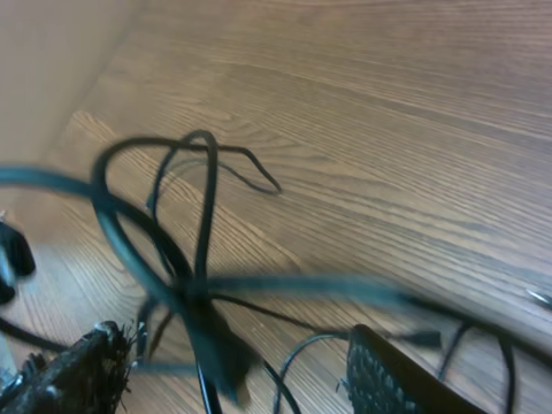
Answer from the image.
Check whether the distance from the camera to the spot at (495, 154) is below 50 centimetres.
Yes.
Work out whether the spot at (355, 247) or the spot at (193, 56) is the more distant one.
The spot at (193, 56).
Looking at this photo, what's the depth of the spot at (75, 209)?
About 67.7 centimetres.
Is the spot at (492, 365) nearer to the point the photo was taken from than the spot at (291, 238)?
Yes.
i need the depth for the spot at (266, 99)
About 54.5 centimetres.
